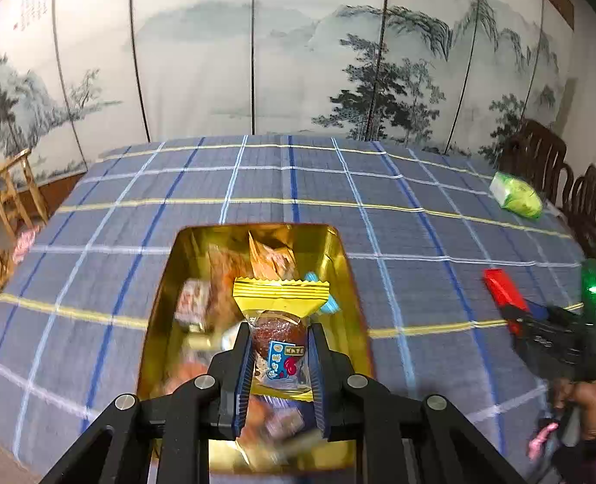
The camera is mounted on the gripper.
more distant of the red packet located at column 502, row 289 / the painted screen located at column 283, row 56 = The painted screen.
pixel column 417, row 351 distance to camera = 0.24 metres.
the painted screen located at column 283, row 56 to the red packet located at column 502, row 289 straight line = 1.03 metres.
the gold tin located at column 344, row 272 depth (from camera) = 0.25 metres.
straight-line distance pixel column 462, row 286 to the gold tin located at column 344, row 272 = 0.19 metres.
pixel column 319, row 455 depth (from camera) = 0.16 metres.
